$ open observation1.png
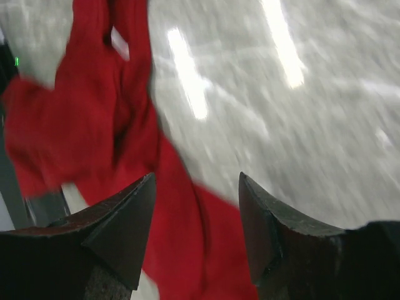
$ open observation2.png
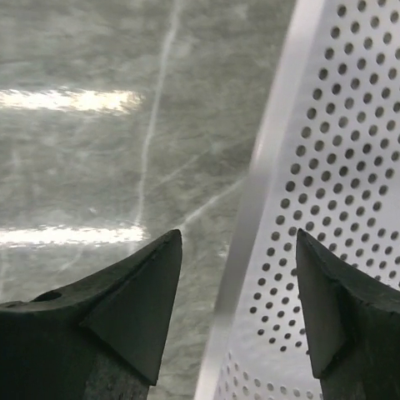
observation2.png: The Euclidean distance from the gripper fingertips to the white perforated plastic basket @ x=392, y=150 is 13.1 centimeters.
